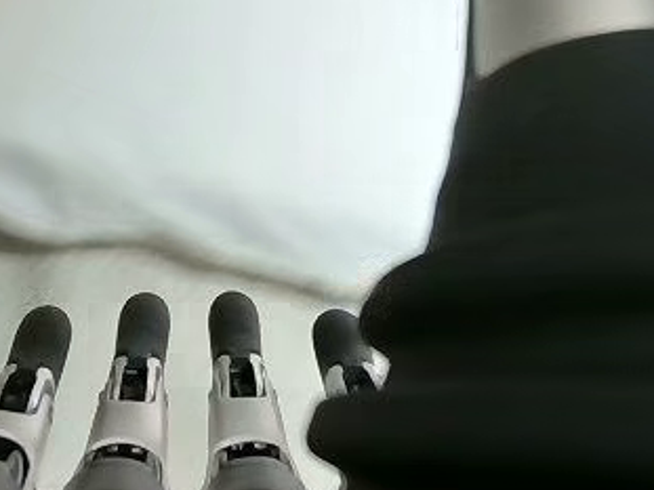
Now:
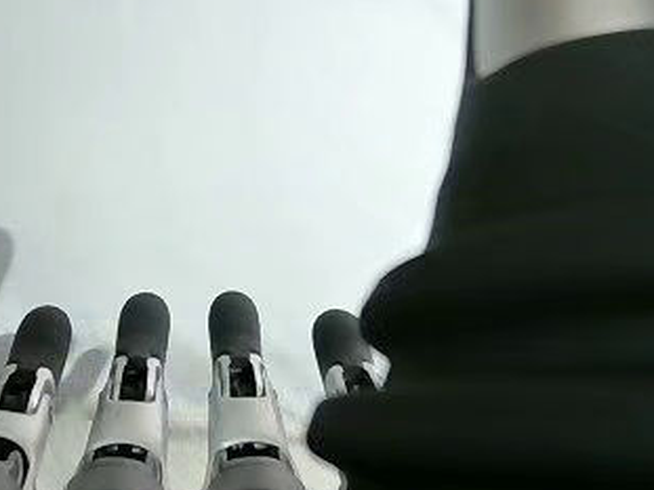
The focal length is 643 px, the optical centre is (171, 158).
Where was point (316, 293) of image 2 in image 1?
[350, 187]
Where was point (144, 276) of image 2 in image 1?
[226, 150]
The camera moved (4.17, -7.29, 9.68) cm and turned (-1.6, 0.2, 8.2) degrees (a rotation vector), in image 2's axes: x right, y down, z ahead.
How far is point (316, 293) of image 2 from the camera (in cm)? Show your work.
Match in image 1: (350, 187)
Lens distortion: small
Without the rotation = (350, 187) rotated by (1.6, -0.2, -8.2) degrees = (349, 143)
Shift in y = 143 - 293 = -150 px
Pixels from centre = 143 - 158 = -15 px
Depth = (focal length * move down - pixels from centre * move ahead) / shift = (643 * (-7.29) - (-15) * 9.68) / (-150) = (-4687.47 - (-145.2)) / (-150) = -4542.27 / (-150) = 30.3 cm
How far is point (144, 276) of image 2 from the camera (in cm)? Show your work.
Match in image 1: (226, 150)
Lens distortion: small
Without the rotation = (226, 150) rotated by (1.6, -0.2, -8.2) degrees = (221, 124)
Shift in y = 124 - 276 = -152 px
Pixels from centre = 124 - 158 = -34 px
Depth = (focal length * move down - pixels from centre * move ahead) / shift = (643 * (-7.29) - (-34) * 9.68) / (-152) = (-4687.47 - (-329.12)) / (-152) = -4358.35 / (-152) = 28.7 cm
